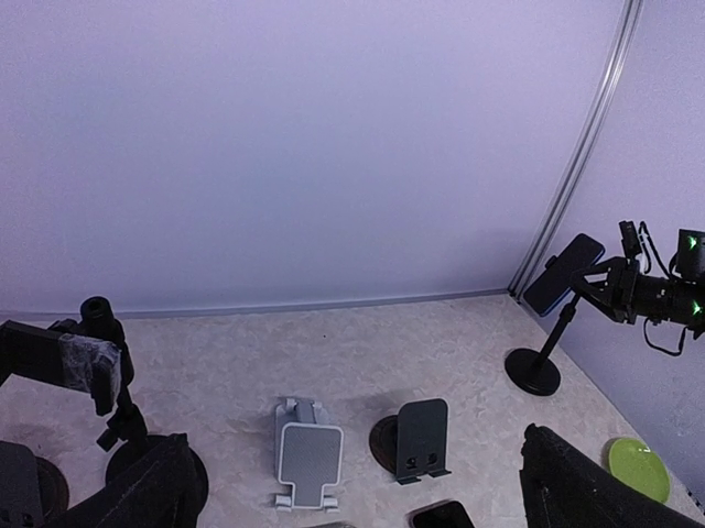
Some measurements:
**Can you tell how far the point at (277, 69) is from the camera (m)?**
The depth is 0.441m.

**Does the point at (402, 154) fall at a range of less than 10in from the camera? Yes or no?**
no

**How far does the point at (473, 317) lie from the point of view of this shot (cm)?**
Approximately 75.1cm.

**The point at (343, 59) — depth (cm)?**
I'd say 46.6cm.

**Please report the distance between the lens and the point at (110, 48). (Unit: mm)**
I'd say 340mm.

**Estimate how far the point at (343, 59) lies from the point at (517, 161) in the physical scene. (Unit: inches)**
Around 16.0in.

